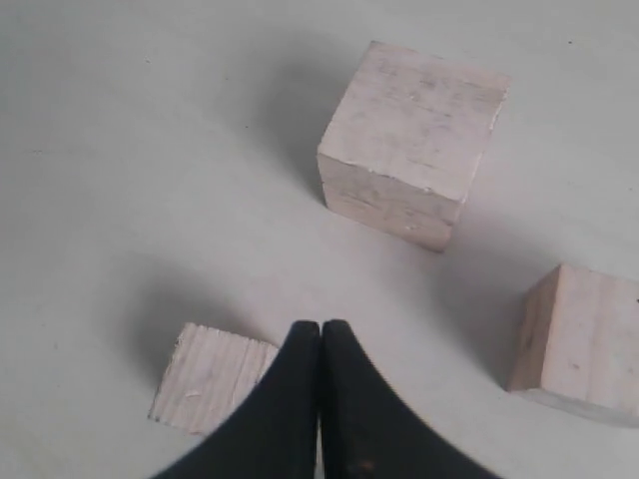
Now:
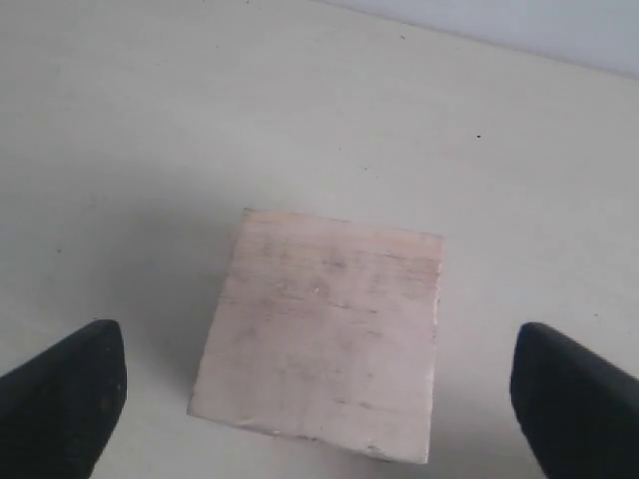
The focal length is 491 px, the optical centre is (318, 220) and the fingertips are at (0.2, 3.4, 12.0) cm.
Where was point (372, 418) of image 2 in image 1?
[433, 174]
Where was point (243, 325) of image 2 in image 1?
[358, 110]
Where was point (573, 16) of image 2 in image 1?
out of view
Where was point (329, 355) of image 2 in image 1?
[412, 135]
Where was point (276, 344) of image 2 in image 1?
[377, 123]
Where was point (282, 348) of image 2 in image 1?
[381, 126]
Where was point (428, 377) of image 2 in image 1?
[476, 158]
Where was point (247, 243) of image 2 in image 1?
[369, 63]
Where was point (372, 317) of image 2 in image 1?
[446, 118]
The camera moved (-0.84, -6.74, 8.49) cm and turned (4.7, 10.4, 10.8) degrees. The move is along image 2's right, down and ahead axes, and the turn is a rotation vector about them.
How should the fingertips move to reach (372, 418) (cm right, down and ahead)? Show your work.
Match in image 1: (433, 174)
Lens distortion: small
Corrected for the turn = (433, 174) rotated by (-4.7, -10.4, -10.8) degrees = (335, 203)
Disparity in y = 203 - 418 = -215 px
Pixels from centre = 203 - 220 = -17 px
Depth = (focal length * move down - pixels from centre * move ahead) / disparity = (491 * (-6.74) - (-17) * 8.49) / (-215) = (-3309.34 - (-144.33)) / (-215) = -3165.01 / (-215) = 14.7 cm
Right of the camera = (x - centre x) * depth / focal length = (372 - 318) * 14.7 / 491 = 1.6 cm
Down from the camera = (y - centre y) * depth / focal length = (418 - 220) * 14.7 / 491 = 5.9 cm
From the fingertips = (right, down, depth) - fingertips = (1.6, 5.9, 14.7) - (0.2, 3.4, 12.0) = (1.4, 2.5, 2.7) cm
Would closing now pinch that exact spot? no
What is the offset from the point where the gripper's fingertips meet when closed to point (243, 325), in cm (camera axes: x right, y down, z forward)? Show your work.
Match in image 1: (358, 110)
Lens distortion: small
Corrected for the turn = (358, 110) rotated by (-4.7, -10.4, -10.8) degrees = (252, 154)
Disparity in y = 154 - 325 = -171 px
Pixels from centre = 154 - 220 = -66 px
Depth = (focal length * move down - pixels from centre * move ahead) / disparity = (491 * (-6.74) - (-66) * 8.49) / (-171) = (-3309.34 - (-560.34)) / (-171) = -2749 / (-171) = 16.1 cm
Right of the camera = (x - centre x) * depth / focal length = (243 - 318) * 16.1 / 491 = -2.5 cm
Down from the camera = (y - centre y) * depth / focal length = (325 - 220) * 16.1 / 491 = 3.4 cm
From the fingertips = (right, down, depth) - fingertips = (-2.5, 3.4, 16.1) - (0.2, 3.4, 12.0) = (-2.7, 0.0, 4.1) cm
Would closing now pinch that exact spot? no
